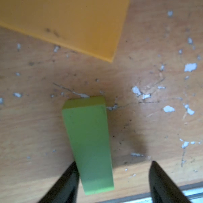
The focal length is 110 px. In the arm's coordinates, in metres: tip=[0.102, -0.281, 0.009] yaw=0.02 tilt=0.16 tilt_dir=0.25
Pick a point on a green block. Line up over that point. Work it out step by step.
Green block: pixel (87, 140)
Spot straight below the gripper: (111, 167)
Offset right in the image ~ -0.016 m
Offset up in the image ~ 0.035 m
Image right, in the arm's axes = (cos(yaw), sin(yaw)) = (cos(0.02), sin(0.02)) = (1.000, 0.020)
Image up, in the arm's axes = (-sin(yaw), cos(yaw)) = (-0.020, 1.000)
Move = offset right * image right + offset up * image up = -0.016 * (1.000, 0.020) + 0.035 * (-0.020, 1.000) = (-0.017, 0.035) m
New position = tip + move = (0.102, -0.281) + (-0.017, 0.035) = (0.085, -0.246) m
Distance to move = sqrt((-0.017)**2 + 0.035**2) = 0.039 m
Lined up already (within 0.02 m)? 0.039 >= 0.02, so no
